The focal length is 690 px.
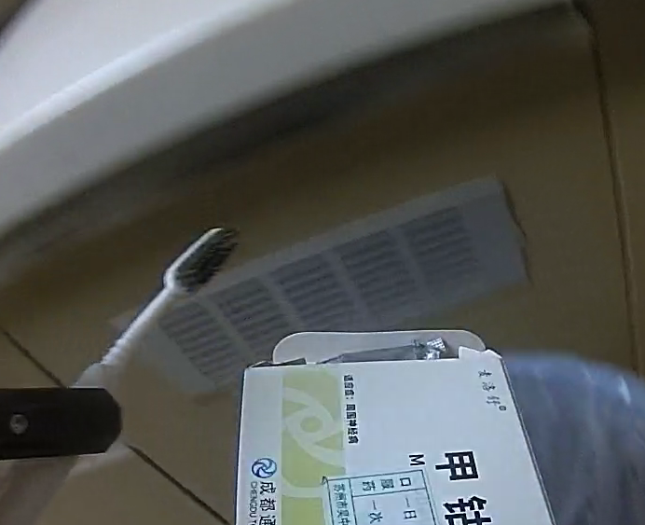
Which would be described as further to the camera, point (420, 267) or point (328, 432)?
point (420, 267)

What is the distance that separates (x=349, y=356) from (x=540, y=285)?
0.25 m

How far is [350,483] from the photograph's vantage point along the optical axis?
13.4cm

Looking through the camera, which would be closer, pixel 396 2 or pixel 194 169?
pixel 396 2

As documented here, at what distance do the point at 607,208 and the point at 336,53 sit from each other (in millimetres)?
180

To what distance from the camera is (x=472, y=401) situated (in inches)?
5.96

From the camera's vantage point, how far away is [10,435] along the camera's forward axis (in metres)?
0.14

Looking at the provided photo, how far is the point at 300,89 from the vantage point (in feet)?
0.93

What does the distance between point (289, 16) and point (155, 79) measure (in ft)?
0.19

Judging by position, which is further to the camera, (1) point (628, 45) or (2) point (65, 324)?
(2) point (65, 324)

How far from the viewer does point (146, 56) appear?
0.27m

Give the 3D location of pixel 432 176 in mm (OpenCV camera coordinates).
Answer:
(53, -43, 339)

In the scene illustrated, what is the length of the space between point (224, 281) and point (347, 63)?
149 mm

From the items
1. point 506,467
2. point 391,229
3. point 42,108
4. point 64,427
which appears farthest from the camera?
point 391,229

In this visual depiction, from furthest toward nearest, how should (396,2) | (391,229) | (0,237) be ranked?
1. (391,229)
2. (0,237)
3. (396,2)

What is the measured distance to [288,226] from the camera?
0.35 meters

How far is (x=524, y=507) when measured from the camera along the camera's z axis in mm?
126

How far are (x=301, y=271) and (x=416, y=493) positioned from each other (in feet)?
0.82

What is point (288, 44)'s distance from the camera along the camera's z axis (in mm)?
266

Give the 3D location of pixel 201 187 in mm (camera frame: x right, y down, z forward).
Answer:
(-58, -37, 332)

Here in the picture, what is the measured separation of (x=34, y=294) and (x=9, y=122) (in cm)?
10.8

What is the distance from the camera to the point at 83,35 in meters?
0.34

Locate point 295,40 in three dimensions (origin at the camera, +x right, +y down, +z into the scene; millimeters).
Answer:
(-12, -87, 265)
